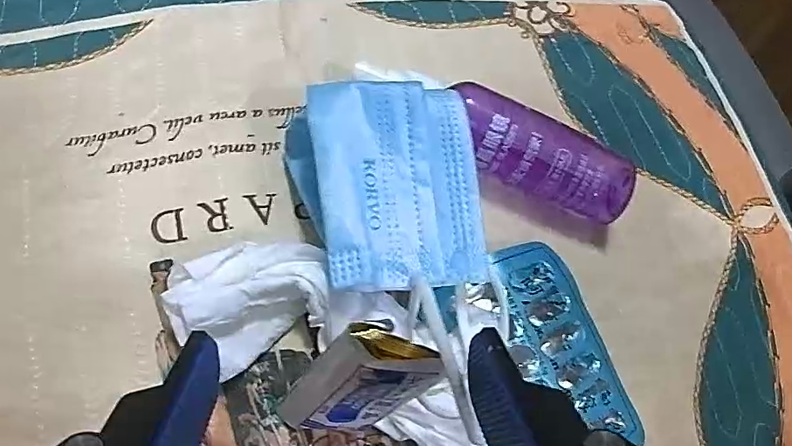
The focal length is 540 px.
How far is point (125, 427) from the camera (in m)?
0.08
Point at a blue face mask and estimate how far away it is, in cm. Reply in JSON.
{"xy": [387, 177], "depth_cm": 17.0}
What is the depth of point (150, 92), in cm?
20.8
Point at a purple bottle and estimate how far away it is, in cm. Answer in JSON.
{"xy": [527, 149], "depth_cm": 19.9}
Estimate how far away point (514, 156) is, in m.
0.20
